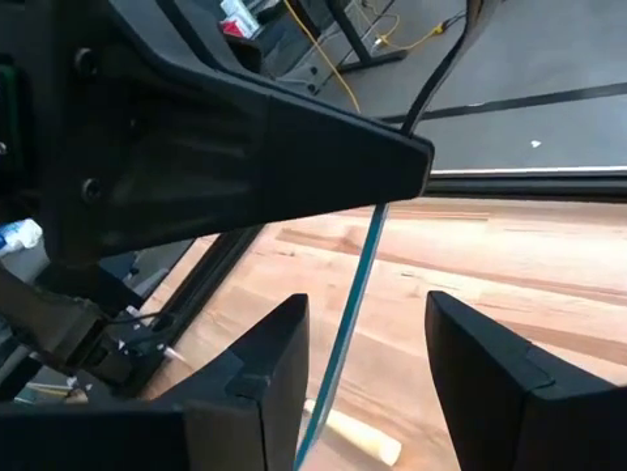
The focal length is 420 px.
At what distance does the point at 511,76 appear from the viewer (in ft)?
6.899

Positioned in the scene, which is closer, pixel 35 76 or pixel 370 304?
pixel 35 76

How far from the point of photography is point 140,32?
82 millimetres

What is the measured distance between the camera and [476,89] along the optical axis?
2213mm

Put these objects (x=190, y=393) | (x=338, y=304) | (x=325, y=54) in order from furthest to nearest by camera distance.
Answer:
(x=325, y=54) > (x=338, y=304) > (x=190, y=393)

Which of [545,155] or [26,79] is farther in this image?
[545,155]

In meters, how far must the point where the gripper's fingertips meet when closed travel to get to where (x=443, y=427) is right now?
0.258

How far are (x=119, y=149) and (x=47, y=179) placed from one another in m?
0.015

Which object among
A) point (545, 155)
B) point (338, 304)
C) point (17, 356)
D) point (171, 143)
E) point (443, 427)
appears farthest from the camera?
point (545, 155)

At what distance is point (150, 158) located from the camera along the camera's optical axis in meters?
0.092

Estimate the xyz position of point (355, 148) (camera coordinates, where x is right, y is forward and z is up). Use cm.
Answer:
(0.9, 8.8, 1.8)

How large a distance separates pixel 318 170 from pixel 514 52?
8.481 feet

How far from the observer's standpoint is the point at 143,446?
0.036m

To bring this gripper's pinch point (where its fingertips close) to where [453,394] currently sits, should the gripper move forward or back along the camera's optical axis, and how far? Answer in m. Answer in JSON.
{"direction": "back", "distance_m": 0.026}

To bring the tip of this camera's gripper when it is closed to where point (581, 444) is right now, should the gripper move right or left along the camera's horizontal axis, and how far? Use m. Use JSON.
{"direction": "right", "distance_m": 0.017}

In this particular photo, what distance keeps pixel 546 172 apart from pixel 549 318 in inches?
5.86

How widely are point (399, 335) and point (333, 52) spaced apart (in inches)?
144.73

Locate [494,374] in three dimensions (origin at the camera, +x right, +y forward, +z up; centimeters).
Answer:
(2.9, 6.6, -2.2)

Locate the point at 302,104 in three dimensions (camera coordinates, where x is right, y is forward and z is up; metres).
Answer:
(-0.002, 0.087, 0.027)

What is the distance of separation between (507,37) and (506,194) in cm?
242.8

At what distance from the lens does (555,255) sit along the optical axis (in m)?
0.352

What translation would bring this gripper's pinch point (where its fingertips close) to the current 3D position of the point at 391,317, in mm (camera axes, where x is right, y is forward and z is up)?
(64, 308, -62)

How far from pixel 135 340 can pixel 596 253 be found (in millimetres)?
591

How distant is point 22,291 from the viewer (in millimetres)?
474

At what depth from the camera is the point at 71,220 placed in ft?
0.281

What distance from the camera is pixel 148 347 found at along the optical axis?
607mm

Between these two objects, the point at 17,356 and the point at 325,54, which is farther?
the point at 325,54
